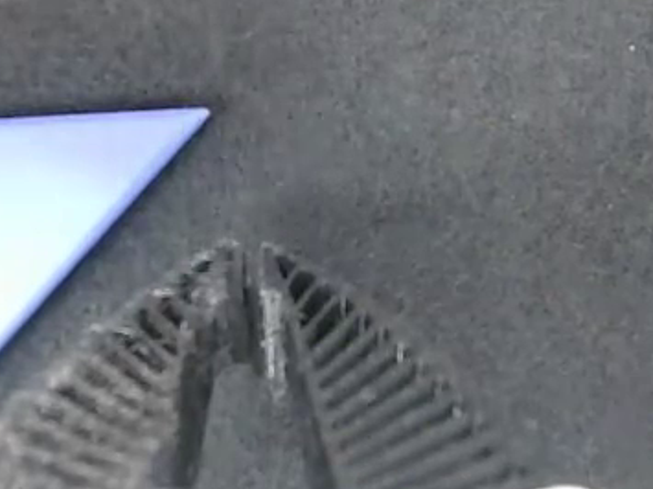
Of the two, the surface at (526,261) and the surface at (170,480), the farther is the surface at (526,261).
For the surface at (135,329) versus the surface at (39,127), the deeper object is the surface at (39,127).
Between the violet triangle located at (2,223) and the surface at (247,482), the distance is 60 mm.
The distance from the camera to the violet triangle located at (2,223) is 131 mm.
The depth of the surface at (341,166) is 144 mm.
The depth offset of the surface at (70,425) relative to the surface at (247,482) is -55 mm.
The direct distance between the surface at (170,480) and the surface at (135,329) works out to 23 mm.
